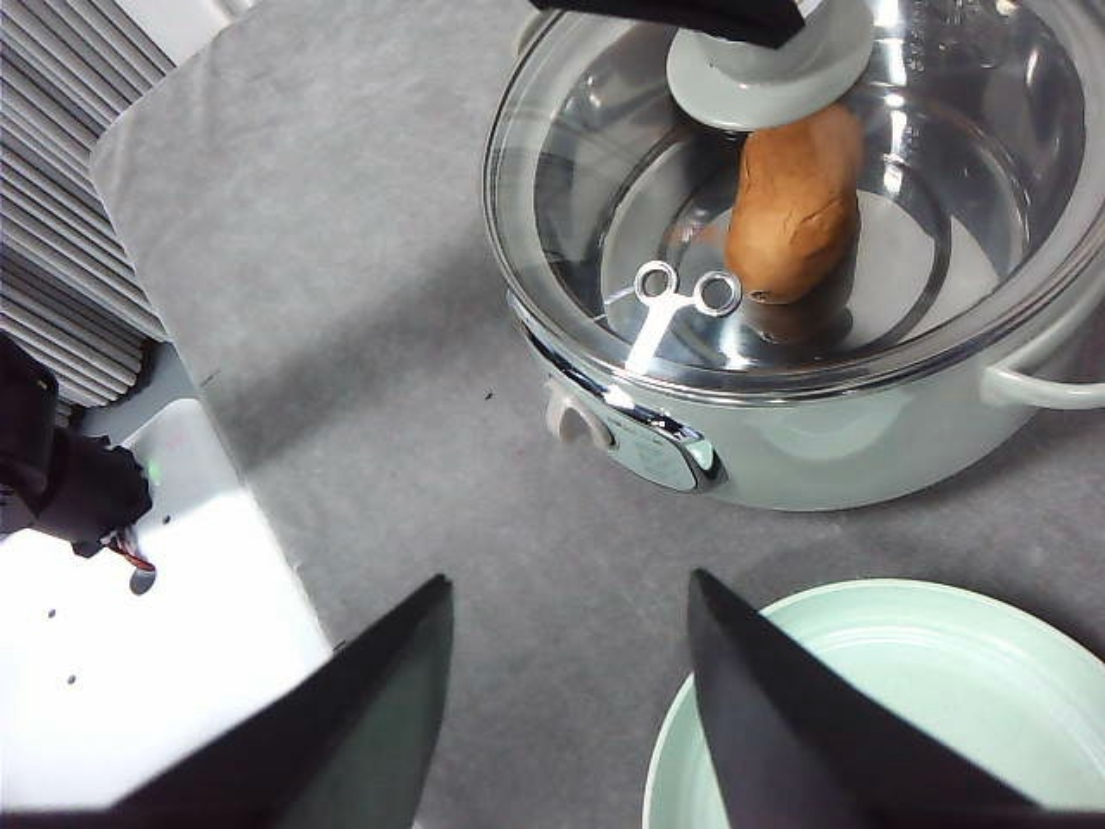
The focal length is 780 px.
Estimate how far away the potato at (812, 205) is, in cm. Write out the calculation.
True size ≈ 5.2 cm
Edge pixels: (737, 192), (857, 213)
Apparent size = √((857 - 737)² + (213 - 192)²) = 122 px
Distance from the camera = focal length × true size / apparent size = 780 × 5.2 / 122 = 33.2 cm
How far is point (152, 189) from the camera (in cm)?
64.5
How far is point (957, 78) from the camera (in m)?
0.339
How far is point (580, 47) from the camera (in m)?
0.359
